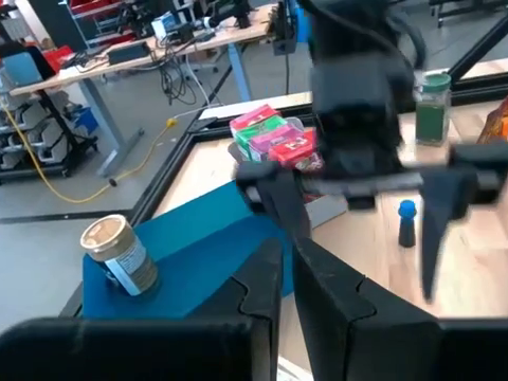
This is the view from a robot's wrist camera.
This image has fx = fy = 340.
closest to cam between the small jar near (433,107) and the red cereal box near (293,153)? The red cereal box.
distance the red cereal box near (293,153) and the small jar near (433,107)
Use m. 0.263 metres.
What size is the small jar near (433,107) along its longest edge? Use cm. 11.1 centimetres.
